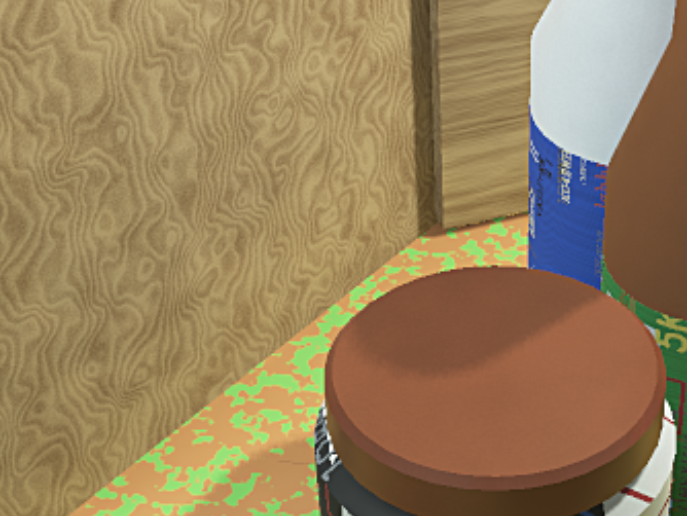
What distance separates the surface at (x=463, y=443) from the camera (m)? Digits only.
0.365

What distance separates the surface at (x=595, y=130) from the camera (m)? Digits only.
0.471

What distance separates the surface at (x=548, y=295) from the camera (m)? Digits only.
0.404

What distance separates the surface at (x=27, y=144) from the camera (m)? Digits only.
0.483

